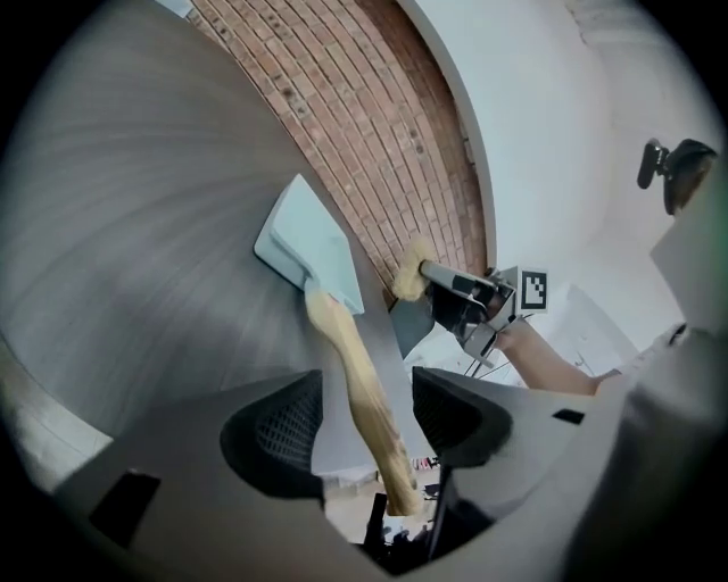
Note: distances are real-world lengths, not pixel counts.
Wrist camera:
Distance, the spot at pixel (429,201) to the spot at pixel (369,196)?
Around 29.4 centimeters
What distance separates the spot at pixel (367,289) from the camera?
Around 51.1 centimeters
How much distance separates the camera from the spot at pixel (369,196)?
Around 69.6 centimeters
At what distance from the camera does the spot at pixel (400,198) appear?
Around 72.1 centimeters
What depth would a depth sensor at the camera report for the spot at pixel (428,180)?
Around 68.2 centimeters
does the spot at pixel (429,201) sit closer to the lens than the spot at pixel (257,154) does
No
